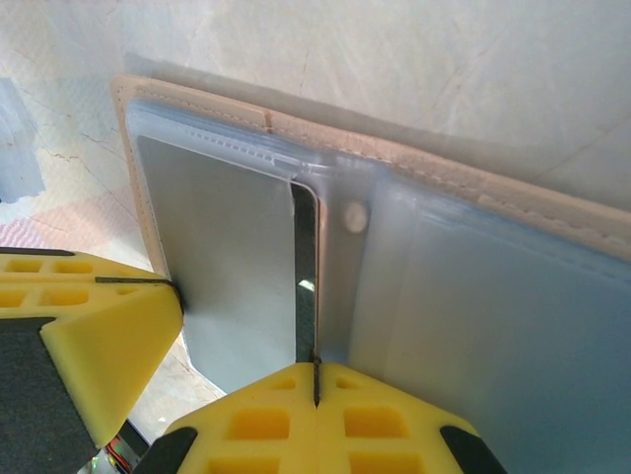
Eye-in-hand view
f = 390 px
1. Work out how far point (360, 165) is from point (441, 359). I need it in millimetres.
About 42 mm.
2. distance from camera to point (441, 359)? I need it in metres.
0.077 m or so.
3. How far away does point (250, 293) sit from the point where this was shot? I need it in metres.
0.101 m, roughly.
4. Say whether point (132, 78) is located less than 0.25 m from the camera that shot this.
Yes
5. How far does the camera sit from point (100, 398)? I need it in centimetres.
Estimated at 9.1 cm.
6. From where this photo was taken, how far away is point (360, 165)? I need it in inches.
It's 2.8 in away.
